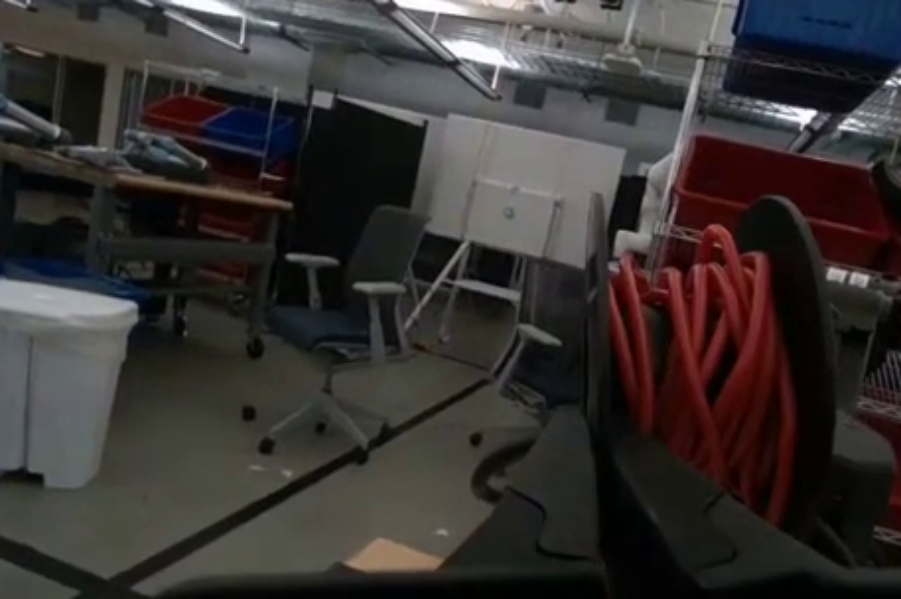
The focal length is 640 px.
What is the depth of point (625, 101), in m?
5.144
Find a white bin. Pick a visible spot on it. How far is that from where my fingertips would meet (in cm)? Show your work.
Where the fingertips would meet: at (605, 444), depth: about 11.0 cm
White bin: at (36, 375), depth: about 196.4 cm
Forward = object depth - fingertip depth = 196.4 - 11.0 = 185.4 cm
Right of the fingertips: about -159.7 cm
Down from the fingertips: about 11.4 cm
Total distance = sqrt(forward^2 + right^2 + down^2) = sqrt(185.4^2 + (-159.7)^2 + 11.4^2) = 245.0 cm
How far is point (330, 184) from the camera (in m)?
4.351
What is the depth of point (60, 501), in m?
1.997
